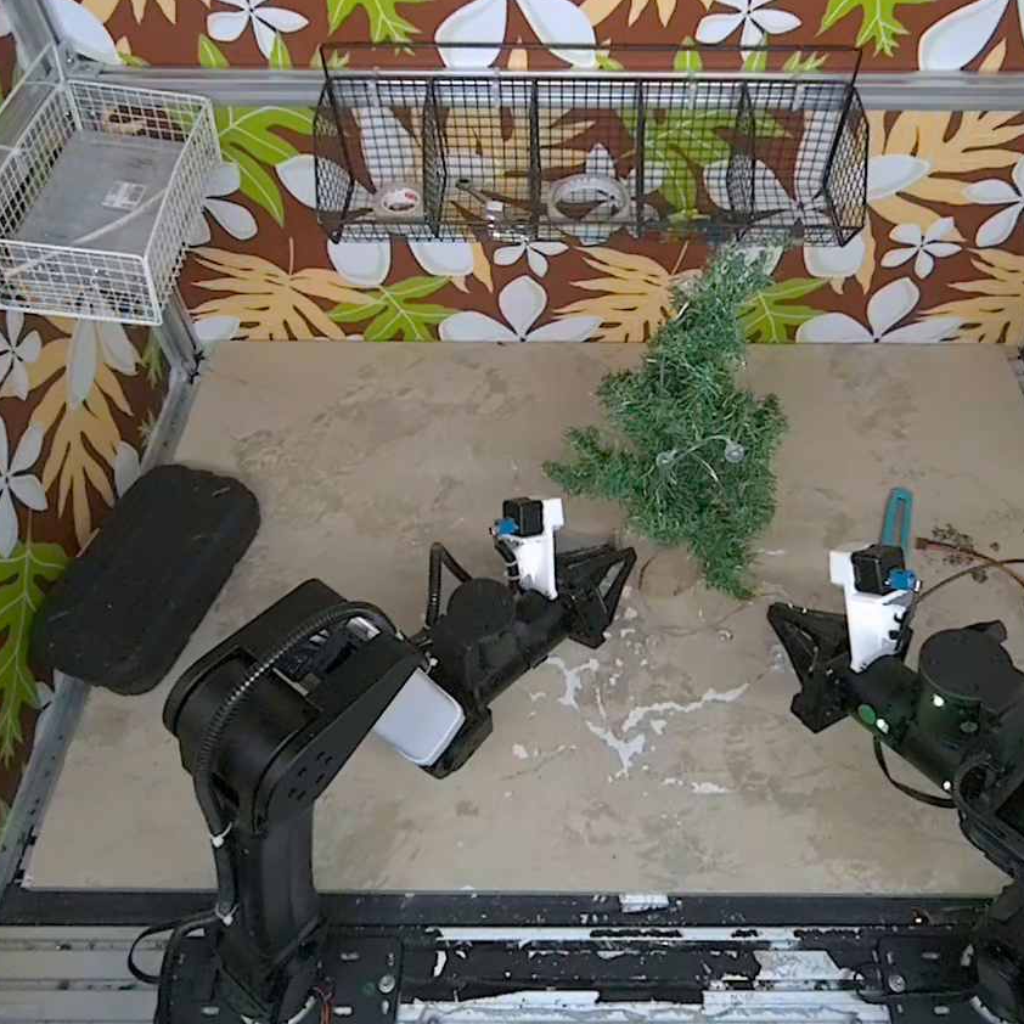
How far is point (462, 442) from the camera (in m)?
1.139
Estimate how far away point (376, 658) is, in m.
0.542
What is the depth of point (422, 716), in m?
0.650
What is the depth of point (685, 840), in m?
0.836
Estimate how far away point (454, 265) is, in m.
1.175
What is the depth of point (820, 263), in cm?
116.9
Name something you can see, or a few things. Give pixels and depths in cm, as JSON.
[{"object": "small green christmas tree", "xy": [685, 457], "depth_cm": 78.4}, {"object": "black base rail", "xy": [843, 960], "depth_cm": 77.2}, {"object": "black oval case", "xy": [130, 602], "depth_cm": 91.1}, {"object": "white square wire basket", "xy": [89, 197], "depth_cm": 87.5}]
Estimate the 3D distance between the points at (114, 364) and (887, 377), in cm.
99.9
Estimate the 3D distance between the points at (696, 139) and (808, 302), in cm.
32.2
